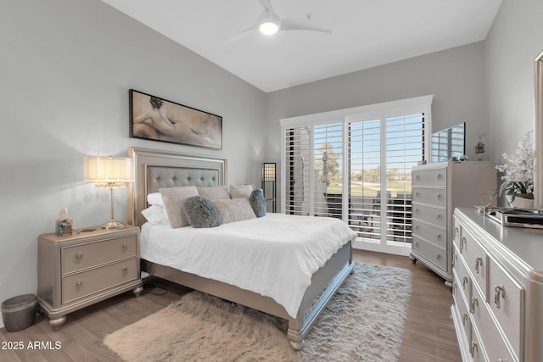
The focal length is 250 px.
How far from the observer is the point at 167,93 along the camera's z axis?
3178 millimetres

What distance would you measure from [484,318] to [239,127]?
3992 mm

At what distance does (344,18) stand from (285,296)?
291cm

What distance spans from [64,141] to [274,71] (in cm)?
309

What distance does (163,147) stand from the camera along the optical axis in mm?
3127

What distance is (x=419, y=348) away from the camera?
1721mm

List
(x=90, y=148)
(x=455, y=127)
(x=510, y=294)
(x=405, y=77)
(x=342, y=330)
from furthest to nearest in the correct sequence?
(x=405, y=77)
(x=455, y=127)
(x=90, y=148)
(x=342, y=330)
(x=510, y=294)

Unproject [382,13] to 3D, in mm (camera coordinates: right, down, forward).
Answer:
(1208, -1823, 2686)

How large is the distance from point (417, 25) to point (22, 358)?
4.71 m

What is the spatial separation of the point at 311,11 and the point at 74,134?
2715 mm

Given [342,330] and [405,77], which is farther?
[405,77]

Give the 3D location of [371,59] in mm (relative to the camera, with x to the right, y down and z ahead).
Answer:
(1510, -1838, 3729)

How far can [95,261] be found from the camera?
7.00ft

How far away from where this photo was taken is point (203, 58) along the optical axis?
369cm

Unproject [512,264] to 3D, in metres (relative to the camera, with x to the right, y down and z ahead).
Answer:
(0.77, 0.27, 0.79)

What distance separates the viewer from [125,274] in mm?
2355

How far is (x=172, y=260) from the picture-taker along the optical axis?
7.71 ft

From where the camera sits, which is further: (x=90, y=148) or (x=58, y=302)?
(x=90, y=148)

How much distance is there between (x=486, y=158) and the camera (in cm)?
313

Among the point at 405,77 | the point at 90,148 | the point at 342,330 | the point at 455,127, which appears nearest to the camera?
the point at 342,330

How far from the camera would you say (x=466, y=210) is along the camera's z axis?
1.82 m

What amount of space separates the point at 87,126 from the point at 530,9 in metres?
3.97
